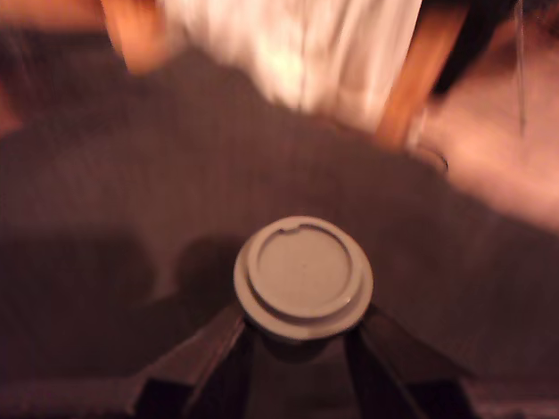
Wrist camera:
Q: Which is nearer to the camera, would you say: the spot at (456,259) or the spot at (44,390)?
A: spot at (44,390)
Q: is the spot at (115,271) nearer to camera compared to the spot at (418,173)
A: Yes
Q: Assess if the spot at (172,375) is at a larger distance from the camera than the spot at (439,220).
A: No
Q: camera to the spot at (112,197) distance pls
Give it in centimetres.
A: 21.8
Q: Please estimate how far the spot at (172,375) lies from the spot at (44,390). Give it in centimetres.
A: 2.6
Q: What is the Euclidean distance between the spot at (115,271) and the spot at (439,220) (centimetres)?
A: 17.4
